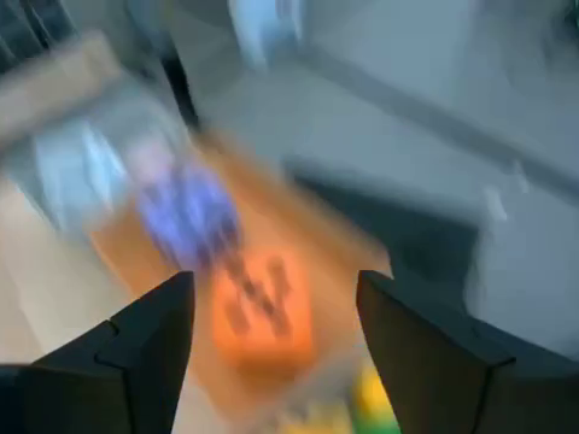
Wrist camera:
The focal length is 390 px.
Input: What is the fingertip distance to the dice at 261,303?
Output: 19.8 centimeters
